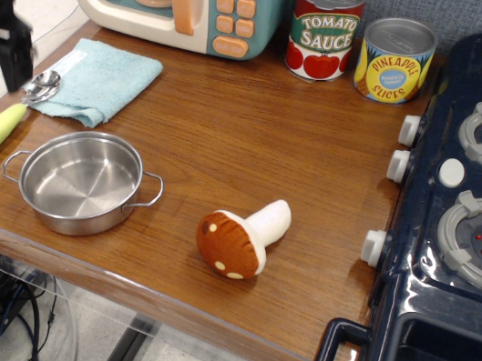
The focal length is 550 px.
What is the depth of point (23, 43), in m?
0.440
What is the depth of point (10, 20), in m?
0.439
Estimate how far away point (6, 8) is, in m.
0.450
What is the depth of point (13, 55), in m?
0.441
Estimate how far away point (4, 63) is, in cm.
44.9
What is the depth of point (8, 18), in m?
0.441
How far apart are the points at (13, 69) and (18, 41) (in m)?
0.024
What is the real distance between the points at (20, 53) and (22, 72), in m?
0.032
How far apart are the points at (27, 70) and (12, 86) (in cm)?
2.2
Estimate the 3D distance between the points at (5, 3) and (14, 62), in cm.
5.1
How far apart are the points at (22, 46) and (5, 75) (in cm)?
3.0
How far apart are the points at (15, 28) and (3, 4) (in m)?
0.033
